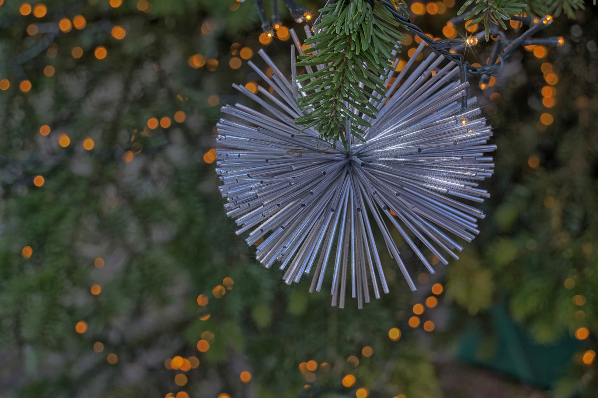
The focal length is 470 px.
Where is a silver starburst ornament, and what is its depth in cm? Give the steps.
Pixel: (357, 178)
Edges: (225, 204), (493, 149)
Size in the image = sqrt((493 - 225)**2 + (204 - 149)**2) = 274 px
Real size ~ 14.8 cm
Depth = focal length * real size / size in the image = 470 * 14.8 / 274 = 25.4 cm
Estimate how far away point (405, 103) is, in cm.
25.7
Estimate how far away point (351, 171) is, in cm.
25.0
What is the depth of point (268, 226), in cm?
25.5
